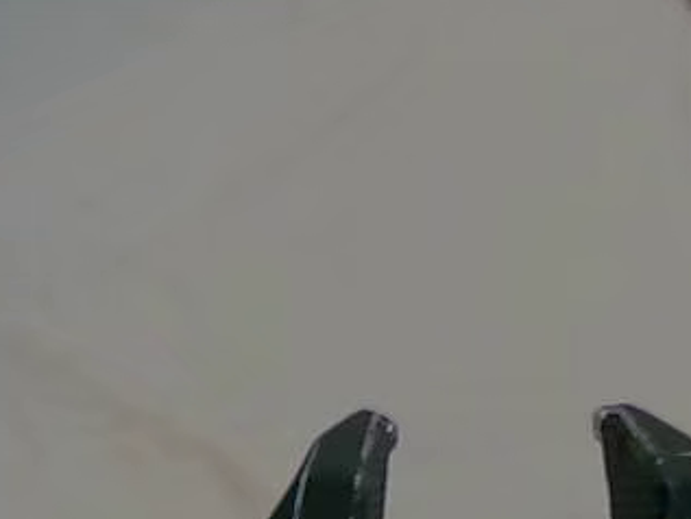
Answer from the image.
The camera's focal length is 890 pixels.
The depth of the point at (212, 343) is 20.9 inches.
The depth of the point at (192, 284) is 22.3 inches.
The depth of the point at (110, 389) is 20.3 inches.
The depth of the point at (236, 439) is 19.0 inches.
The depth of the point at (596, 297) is 20.6 inches.
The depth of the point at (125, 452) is 19.1 inches.
